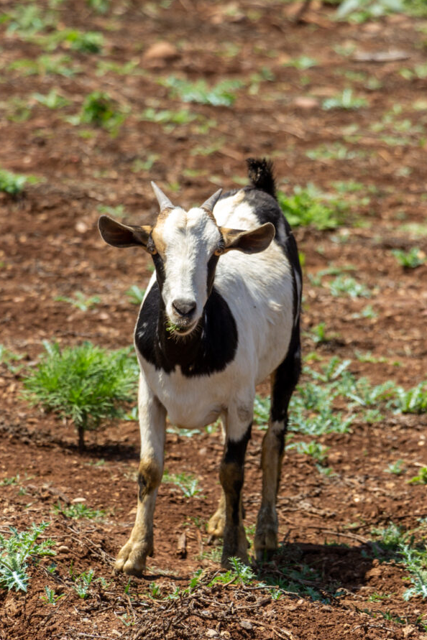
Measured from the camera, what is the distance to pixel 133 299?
16.5 meters

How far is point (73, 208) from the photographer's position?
19655 mm

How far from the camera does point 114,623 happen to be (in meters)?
8.42

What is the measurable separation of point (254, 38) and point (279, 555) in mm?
21183

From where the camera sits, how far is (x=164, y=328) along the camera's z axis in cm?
937

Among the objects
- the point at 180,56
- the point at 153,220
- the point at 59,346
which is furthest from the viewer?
the point at 180,56

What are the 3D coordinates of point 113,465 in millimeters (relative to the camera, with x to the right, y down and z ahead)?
(-677, 993, 12276)

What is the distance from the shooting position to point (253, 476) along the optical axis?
1272 cm

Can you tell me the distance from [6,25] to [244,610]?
2251 centimetres

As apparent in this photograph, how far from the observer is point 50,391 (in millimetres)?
13044

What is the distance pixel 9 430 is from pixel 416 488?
9.23 ft

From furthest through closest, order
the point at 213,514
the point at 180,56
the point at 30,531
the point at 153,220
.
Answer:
the point at 180,56
the point at 153,220
the point at 213,514
the point at 30,531

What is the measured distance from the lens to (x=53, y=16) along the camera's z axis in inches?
1201

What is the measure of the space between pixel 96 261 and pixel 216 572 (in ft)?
29.2

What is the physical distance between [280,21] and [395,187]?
1107 cm

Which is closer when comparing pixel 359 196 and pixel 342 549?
pixel 342 549

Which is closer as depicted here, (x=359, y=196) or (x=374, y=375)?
(x=374, y=375)

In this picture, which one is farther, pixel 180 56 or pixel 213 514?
pixel 180 56

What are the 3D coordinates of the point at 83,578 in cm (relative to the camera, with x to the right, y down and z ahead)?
(-66, 131, 915)

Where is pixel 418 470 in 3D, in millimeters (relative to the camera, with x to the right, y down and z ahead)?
(1445, 1058, 12720)

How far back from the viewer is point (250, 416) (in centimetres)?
990

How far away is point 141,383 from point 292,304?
1902 mm

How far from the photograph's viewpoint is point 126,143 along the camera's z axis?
2309cm
